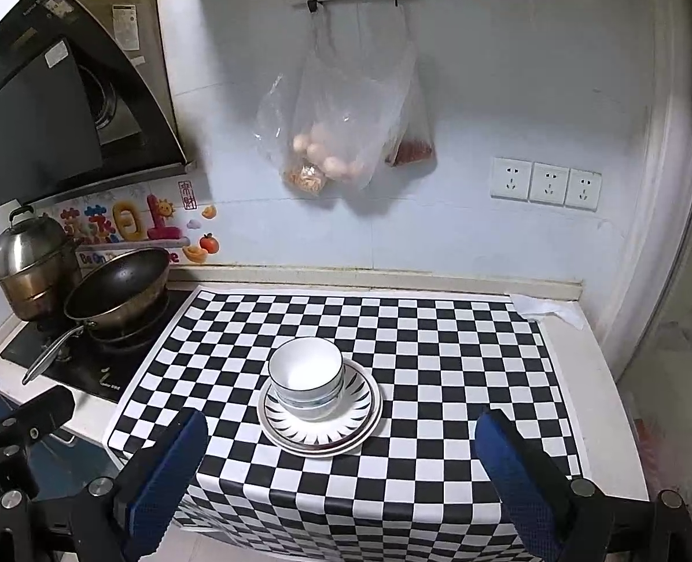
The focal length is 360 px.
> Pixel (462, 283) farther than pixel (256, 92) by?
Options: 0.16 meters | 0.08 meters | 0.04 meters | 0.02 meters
0.16 meters
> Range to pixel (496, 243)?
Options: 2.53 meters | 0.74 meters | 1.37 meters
0.74 meters
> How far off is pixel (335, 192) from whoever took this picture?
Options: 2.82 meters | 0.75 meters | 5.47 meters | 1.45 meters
0.75 meters
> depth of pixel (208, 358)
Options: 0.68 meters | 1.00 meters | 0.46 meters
0.68 meters
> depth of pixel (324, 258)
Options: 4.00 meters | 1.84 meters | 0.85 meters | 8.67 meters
0.85 meters
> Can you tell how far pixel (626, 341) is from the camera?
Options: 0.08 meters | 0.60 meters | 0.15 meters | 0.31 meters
0.60 meters
